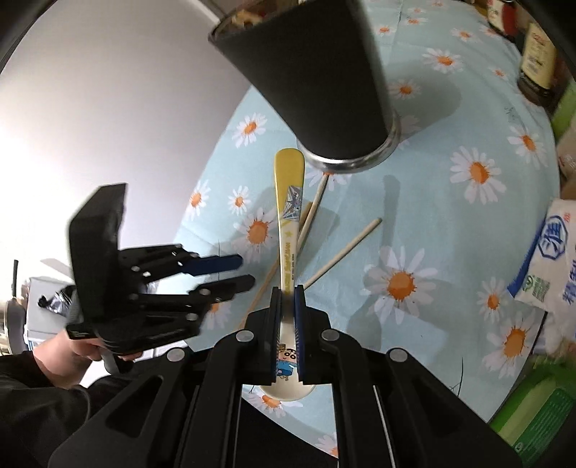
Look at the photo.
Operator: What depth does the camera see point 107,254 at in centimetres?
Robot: 10.6 cm
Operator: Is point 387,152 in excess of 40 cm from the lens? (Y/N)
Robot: N
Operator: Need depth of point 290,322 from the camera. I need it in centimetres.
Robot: 11.8 cm
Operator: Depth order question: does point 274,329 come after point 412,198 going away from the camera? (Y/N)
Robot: N
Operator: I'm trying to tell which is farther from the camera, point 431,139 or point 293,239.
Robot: point 431,139
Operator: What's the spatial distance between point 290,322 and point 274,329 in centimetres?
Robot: 3.4 cm
